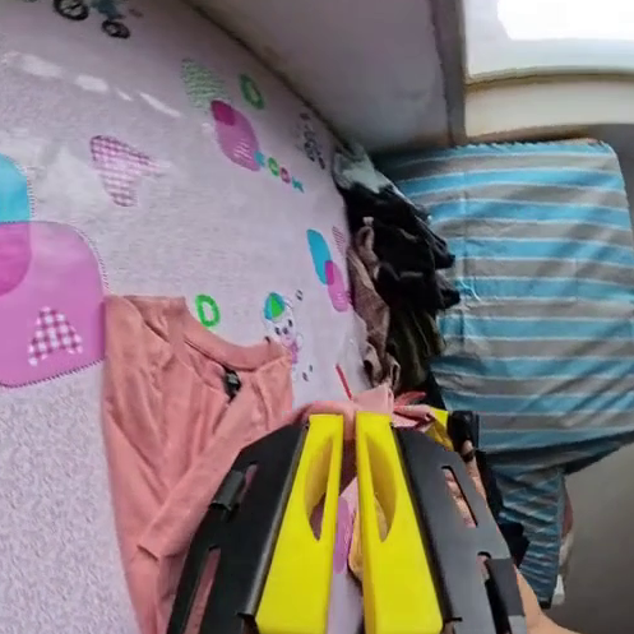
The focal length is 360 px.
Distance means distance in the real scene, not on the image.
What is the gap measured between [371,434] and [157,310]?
0.263 metres

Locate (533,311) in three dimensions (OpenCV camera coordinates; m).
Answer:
(0.694, -0.052, 1.044)

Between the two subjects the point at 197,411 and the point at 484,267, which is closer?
the point at 197,411

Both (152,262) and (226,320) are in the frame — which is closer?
(152,262)

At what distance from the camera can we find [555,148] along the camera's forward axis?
1.022 m

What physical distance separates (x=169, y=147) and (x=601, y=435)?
141.4 centimetres

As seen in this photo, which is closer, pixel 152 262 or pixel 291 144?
pixel 152 262

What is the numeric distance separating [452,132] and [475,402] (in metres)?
0.920

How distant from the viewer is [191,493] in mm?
282

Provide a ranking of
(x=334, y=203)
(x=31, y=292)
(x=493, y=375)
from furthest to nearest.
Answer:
(x=493, y=375), (x=334, y=203), (x=31, y=292)

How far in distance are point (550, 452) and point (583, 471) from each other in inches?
27.09

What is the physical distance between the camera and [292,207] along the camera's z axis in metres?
0.668

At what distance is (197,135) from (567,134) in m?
1.261

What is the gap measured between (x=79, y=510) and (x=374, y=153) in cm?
133.0

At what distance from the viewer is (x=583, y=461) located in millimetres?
1083

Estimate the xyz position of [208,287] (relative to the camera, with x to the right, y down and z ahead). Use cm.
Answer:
(-12.0, -3.6, 39.7)

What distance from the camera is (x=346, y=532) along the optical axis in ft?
1.781

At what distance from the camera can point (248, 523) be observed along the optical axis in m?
0.072

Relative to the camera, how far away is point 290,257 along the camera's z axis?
60.6cm

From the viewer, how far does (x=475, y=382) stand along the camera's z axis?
111.4 centimetres

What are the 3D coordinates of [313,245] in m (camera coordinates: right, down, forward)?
(-0.008, -0.142, 0.714)

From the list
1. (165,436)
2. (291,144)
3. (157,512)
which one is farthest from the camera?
(291,144)

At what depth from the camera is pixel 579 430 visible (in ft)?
3.239
